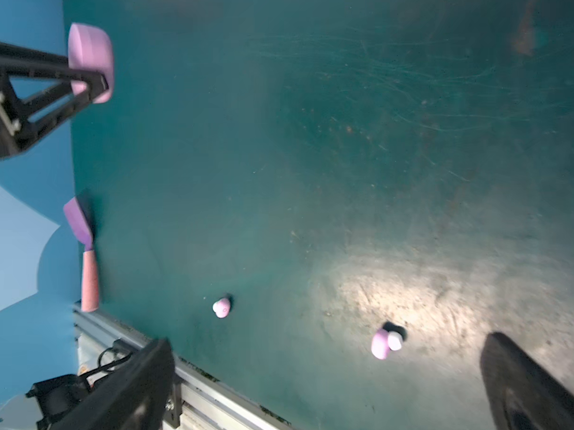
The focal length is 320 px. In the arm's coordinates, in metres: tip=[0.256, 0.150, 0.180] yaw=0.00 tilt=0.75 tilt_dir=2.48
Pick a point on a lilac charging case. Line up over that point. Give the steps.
Lilac charging case: pixel (90, 59)
Spot straight below the gripper: (451, 236)
Offset right in the picture: about -0.246 m
Offset up in the picture: about 0.128 m
Picture right, in the arm's axes = (cos(yaw), sin(yaw)) = (cos(0.00), sin(0.00)) = (1.000, 0.000)
Picture up, in the arm's axes = (-sin(yaw), cos(yaw)) = (0.000, 1.000)
Move = offset right * picture right + offset up * picture up = -0.246 * (1.000, 0.000) + 0.128 * (0.000, 1.000) = (-0.246, 0.128) m
New position = tip + move = (0.256, 0.150) + (-0.246, 0.128) = (0.010, 0.278) m
Distance to move = sqrt((-0.246)^2 + 0.128^2) = 0.277 m
Already lined up (within 0.02 m)? 0.277 >= 0.02, so no
